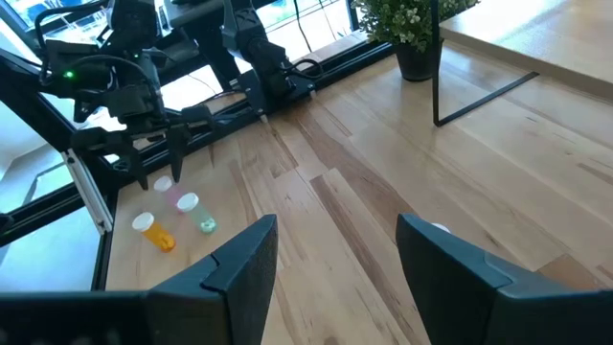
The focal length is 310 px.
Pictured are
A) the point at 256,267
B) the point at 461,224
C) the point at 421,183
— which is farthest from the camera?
the point at 421,183

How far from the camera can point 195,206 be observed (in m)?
0.404

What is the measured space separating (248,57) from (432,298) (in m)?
0.551

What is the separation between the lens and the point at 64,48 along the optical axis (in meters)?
0.388

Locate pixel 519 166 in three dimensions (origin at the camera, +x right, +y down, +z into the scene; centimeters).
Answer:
(24.8, -0.8, 37.1)

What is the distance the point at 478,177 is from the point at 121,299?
40.7 cm

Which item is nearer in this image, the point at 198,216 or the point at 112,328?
the point at 112,328

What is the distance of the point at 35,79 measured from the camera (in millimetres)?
449

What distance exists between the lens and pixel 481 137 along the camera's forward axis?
1.382ft

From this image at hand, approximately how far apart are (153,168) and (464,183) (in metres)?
0.538

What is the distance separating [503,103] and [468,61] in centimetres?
14.0

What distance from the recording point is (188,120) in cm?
44.9

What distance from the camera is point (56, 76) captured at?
0.389 metres

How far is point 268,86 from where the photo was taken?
0.602 metres

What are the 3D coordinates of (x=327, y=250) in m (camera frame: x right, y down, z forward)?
(0.016, 0.091, 0.366)

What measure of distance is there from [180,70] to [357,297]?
835mm

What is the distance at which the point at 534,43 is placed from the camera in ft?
0.917

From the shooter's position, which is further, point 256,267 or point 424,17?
point 424,17

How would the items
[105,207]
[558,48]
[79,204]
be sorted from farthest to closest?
[79,204] > [105,207] > [558,48]

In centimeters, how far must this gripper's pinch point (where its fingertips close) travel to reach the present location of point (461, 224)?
27.9

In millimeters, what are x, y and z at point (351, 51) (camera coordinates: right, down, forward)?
(85, -266, 676)

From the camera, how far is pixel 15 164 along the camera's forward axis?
2992 mm

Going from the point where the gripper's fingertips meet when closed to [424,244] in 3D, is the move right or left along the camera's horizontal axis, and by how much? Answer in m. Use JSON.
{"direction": "right", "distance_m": 0.020}

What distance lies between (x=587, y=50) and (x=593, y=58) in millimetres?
13

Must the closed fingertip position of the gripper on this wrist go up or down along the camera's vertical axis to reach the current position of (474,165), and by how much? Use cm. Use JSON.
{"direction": "up", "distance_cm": 2.8}

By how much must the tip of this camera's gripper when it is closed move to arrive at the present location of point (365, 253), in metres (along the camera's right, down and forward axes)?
(0.048, 0.072, 0.239)
